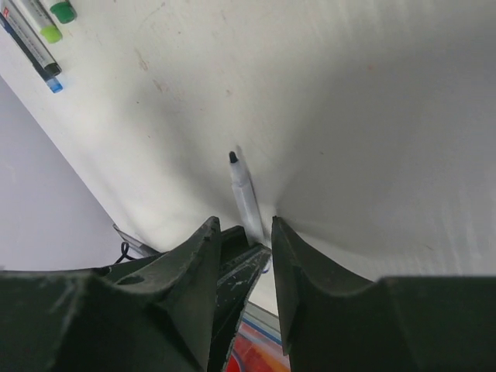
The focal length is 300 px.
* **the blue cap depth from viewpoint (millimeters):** 284
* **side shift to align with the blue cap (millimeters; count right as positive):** -183
